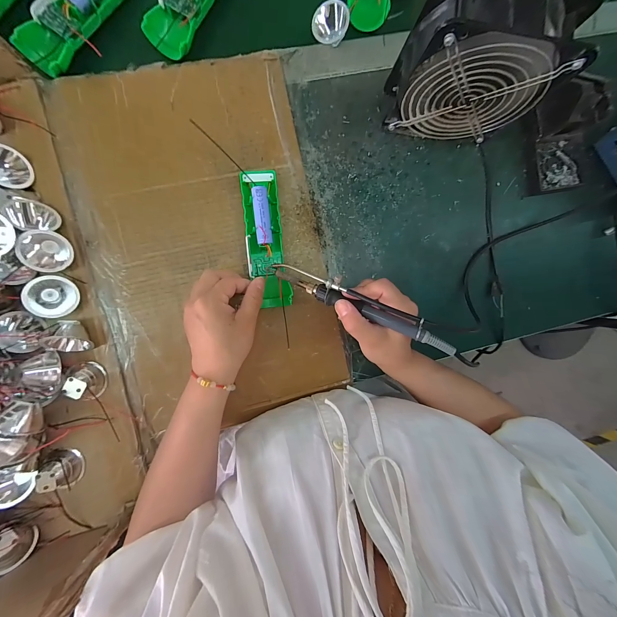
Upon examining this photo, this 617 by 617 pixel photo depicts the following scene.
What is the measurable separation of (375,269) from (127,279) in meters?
0.304

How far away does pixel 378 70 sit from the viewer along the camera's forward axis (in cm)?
32.9

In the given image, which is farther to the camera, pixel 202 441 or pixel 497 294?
pixel 497 294

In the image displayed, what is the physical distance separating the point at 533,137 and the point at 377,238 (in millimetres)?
220

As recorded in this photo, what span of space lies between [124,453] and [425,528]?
12.24 inches

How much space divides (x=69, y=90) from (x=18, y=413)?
0.335 meters

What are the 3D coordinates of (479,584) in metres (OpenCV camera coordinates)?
(0.103, 0.165, 0.169)

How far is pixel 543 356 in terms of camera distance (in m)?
0.946

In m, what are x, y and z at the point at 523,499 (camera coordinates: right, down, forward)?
(0.153, 0.134, 0.197)

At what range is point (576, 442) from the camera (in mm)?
257

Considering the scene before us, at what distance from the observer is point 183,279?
335 millimetres

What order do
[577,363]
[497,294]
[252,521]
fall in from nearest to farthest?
[252,521] → [497,294] → [577,363]

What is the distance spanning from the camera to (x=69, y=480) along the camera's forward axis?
29.8 centimetres

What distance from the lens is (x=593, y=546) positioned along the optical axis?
15.7 cm

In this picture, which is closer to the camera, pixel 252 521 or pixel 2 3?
pixel 252 521

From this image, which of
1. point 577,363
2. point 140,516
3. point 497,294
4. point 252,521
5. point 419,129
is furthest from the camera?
point 577,363

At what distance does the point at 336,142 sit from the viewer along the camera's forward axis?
0.342 metres

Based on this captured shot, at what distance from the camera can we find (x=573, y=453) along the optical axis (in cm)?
25.4

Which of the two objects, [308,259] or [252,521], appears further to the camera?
[308,259]

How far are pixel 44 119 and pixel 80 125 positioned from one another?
0.110 feet

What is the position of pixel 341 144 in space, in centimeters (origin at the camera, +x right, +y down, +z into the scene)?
(4.3, -20.8, 34.2)

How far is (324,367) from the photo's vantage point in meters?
0.363

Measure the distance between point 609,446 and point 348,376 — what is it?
3.825 feet
